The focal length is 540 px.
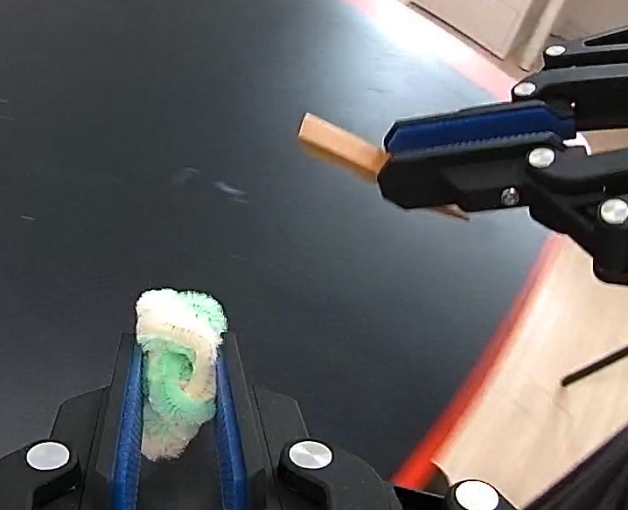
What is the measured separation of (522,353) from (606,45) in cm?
80.4

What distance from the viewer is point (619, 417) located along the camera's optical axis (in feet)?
2.819

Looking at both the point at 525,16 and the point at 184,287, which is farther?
the point at 525,16

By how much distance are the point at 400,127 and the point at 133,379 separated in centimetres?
10.4

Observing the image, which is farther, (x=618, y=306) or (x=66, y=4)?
(x=618, y=306)

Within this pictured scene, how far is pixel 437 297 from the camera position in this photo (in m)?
0.275

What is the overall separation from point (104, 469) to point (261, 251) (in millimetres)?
193

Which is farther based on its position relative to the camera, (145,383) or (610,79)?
(610,79)

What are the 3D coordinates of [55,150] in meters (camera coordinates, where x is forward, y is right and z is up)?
(0.260, -0.137, 0.056)

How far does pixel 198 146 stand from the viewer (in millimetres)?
290

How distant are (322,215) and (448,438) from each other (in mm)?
131

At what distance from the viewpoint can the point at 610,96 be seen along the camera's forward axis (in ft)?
0.459

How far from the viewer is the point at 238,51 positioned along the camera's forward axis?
35.6 centimetres

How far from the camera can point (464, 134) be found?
5.75 inches

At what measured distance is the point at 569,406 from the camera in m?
0.840

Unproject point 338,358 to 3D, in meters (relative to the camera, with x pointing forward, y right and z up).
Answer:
(0.238, 0.012, -0.046)

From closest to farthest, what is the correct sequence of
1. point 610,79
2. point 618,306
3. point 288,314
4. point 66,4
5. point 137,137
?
point 610,79 → point 288,314 → point 137,137 → point 66,4 → point 618,306

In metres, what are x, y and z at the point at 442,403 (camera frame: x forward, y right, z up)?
(0.240, 0.062, -0.068)

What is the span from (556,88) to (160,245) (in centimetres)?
18.3

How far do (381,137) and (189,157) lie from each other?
12.6 cm

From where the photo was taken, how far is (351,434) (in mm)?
219

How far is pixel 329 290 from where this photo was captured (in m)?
0.258

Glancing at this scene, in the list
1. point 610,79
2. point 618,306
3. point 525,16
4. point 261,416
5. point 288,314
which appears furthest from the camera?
point 525,16
